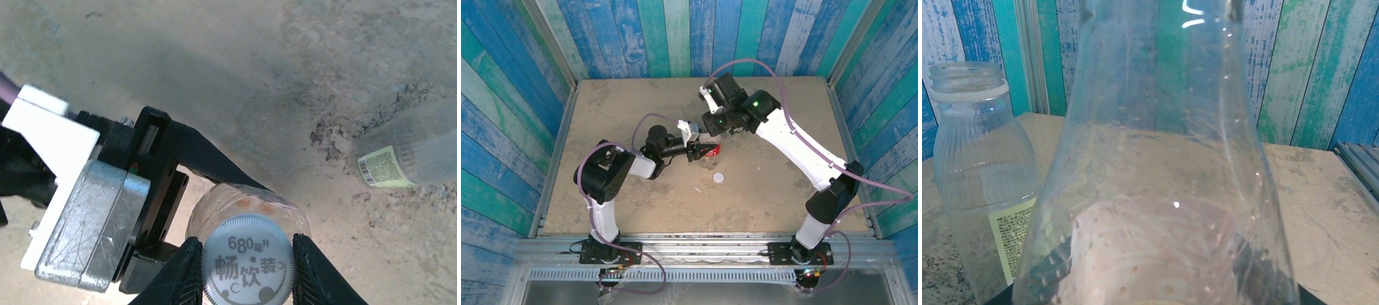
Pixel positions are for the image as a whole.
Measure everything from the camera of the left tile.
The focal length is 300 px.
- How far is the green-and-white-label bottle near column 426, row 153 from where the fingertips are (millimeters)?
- 165 millimeters from the fingertips.
